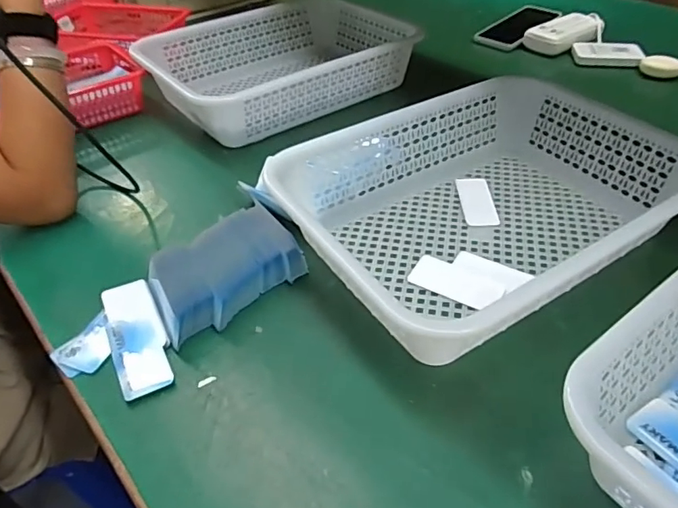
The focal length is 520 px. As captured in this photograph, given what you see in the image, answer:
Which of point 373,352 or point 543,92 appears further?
point 543,92

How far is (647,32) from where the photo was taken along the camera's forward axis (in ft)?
3.845

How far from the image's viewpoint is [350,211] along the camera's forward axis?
1.776 feet

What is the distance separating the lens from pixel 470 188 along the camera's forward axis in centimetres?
56.8

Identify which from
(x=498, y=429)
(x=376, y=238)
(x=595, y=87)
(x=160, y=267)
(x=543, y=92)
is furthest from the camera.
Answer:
(x=595, y=87)

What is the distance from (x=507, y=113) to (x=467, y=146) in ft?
0.209

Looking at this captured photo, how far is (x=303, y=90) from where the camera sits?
26.03 inches

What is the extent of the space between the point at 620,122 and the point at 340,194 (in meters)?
0.302

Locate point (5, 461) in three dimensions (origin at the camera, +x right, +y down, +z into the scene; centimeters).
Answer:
(-40.5, 25.2, 65.2)

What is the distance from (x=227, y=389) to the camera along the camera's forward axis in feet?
1.284

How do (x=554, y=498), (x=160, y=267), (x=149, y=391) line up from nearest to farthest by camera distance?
(x=554, y=498) < (x=149, y=391) < (x=160, y=267)

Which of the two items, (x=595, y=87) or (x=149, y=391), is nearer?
(x=149, y=391)

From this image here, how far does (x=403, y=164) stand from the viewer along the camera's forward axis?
1.851ft

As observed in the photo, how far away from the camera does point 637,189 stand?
0.522 metres

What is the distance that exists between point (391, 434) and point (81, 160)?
511 millimetres

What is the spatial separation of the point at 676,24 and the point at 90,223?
1247 mm

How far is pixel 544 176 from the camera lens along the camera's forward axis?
0.584 m

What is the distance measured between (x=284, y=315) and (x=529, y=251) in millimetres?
242

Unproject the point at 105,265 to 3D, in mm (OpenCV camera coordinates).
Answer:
(-239, 11, 546)

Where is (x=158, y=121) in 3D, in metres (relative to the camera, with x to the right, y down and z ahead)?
(-0.254, -0.188, 0.744)

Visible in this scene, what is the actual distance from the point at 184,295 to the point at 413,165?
28.8cm

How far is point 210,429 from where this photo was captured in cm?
36.6

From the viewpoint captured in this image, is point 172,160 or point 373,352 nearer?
point 373,352
